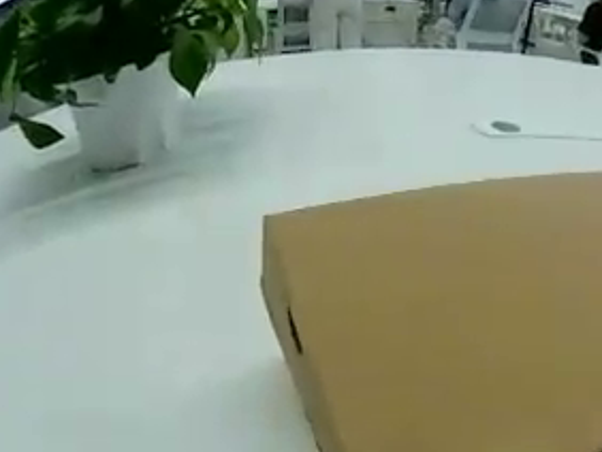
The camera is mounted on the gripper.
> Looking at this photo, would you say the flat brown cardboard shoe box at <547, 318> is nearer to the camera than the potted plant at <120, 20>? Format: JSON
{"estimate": true}
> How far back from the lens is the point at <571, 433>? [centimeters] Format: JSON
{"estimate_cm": 9.4}
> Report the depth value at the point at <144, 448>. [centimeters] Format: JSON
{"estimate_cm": 21.4}
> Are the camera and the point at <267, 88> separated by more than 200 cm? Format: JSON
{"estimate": false}
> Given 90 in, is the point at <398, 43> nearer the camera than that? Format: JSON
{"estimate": false}
